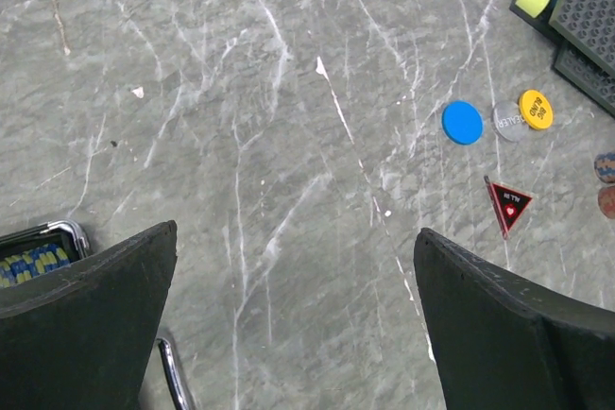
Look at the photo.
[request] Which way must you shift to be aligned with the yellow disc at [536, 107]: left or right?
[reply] Right
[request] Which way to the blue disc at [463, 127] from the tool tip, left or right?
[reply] Right
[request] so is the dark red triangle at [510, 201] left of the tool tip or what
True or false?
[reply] False
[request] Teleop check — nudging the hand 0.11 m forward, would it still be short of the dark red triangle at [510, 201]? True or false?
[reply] True
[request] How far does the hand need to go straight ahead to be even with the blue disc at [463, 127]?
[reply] 25.6 cm
